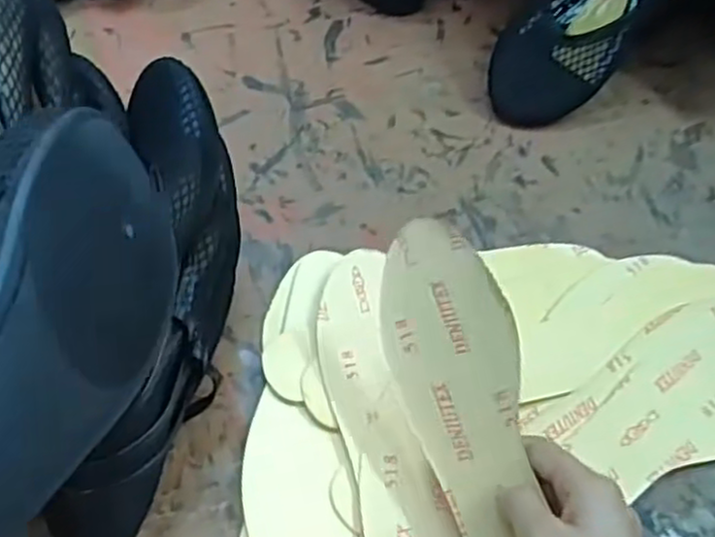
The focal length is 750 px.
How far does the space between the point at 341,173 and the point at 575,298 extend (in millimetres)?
195

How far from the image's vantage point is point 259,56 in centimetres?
66.1

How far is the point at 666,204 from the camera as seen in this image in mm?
630

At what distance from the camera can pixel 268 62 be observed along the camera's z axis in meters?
0.66

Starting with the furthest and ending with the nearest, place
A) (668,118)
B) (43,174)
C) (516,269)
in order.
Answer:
(668,118) > (516,269) > (43,174)

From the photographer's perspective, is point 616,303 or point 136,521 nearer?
point 136,521

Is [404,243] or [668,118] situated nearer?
[404,243]

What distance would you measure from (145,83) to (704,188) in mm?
446

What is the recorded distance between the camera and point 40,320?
0.19 m

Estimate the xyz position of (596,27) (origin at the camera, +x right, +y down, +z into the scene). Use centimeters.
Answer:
(19.1, -19.7, 65.2)

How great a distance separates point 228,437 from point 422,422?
123 millimetres

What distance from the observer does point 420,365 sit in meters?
0.45

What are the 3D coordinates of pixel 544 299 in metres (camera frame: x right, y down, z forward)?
(0.126, 0.021, 0.541)

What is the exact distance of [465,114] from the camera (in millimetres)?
654

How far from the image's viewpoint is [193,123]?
16.66 inches

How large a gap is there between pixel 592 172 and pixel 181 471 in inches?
15.86

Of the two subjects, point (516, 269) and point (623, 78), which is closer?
point (516, 269)

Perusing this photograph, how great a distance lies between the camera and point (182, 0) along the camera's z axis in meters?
0.69

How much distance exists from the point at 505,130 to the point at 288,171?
7.43 inches

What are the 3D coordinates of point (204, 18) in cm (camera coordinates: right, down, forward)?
(-14.1, -22.9, 67.5)

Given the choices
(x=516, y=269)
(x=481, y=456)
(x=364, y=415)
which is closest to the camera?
(x=481, y=456)

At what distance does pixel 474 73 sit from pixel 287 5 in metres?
0.18

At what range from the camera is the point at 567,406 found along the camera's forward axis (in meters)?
0.50
